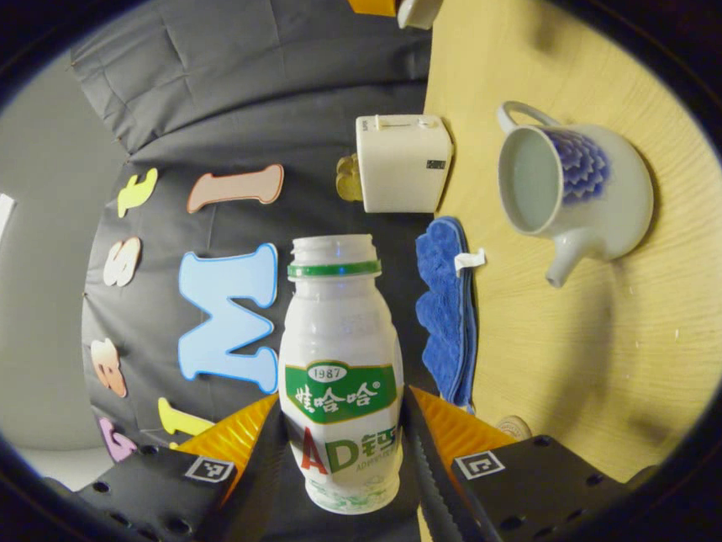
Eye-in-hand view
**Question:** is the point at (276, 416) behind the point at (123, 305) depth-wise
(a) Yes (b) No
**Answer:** (b) No

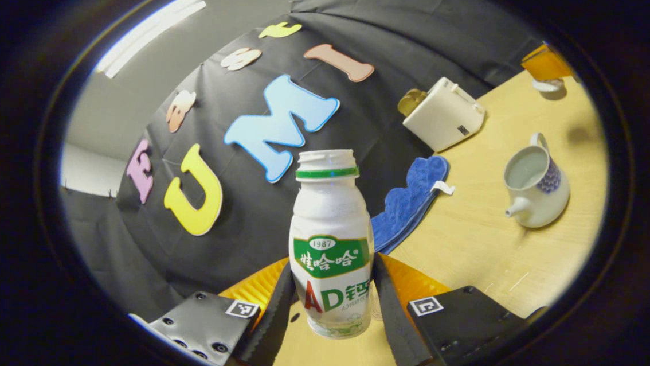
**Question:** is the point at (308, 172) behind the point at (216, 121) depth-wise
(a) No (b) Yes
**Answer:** (a) No

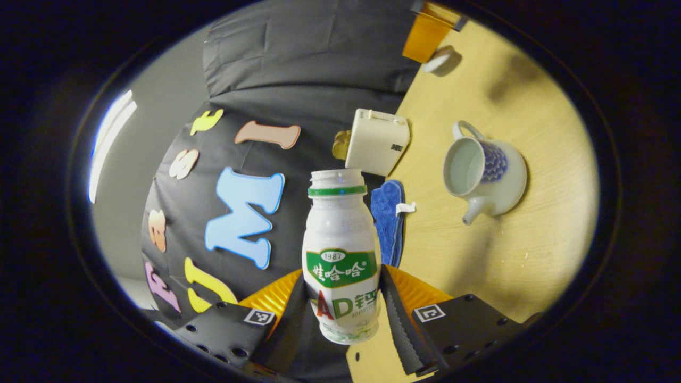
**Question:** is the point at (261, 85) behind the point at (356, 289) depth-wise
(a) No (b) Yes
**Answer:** (b) Yes

